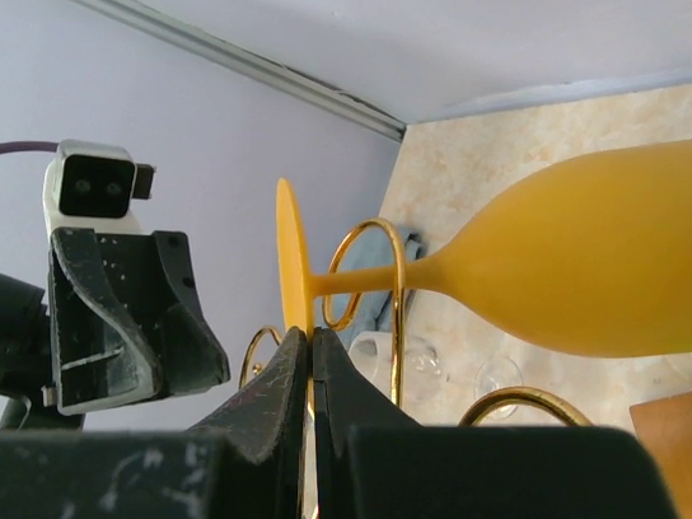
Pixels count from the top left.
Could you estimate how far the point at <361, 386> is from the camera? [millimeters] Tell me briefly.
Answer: Along the camera's viewing axis, the point at <361, 386> is 97 mm out.
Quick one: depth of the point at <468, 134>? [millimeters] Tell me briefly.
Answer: From the lens, the point at <468, 134> is about 727 mm away.
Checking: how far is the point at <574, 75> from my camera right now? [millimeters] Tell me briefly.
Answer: Measured from the camera, the point at <574, 75> is 554 mm away.
